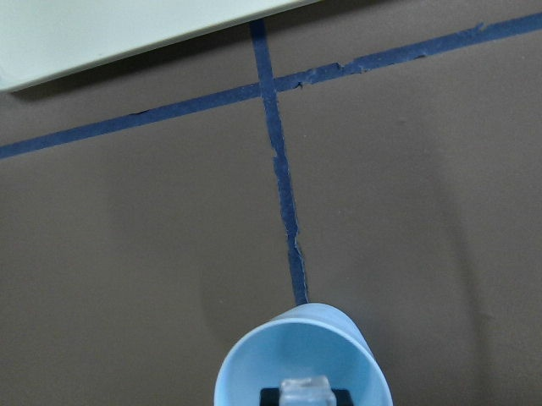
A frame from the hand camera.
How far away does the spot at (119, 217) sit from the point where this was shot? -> 28.1 cm
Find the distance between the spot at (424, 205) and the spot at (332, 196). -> 5.6 cm
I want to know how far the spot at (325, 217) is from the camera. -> 25.0 cm
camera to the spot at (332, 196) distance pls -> 24.9 cm
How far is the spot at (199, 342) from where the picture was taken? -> 26.4 cm
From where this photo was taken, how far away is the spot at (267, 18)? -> 26.3 cm
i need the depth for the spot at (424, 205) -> 23.7 cm
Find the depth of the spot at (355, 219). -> 24.6 cm
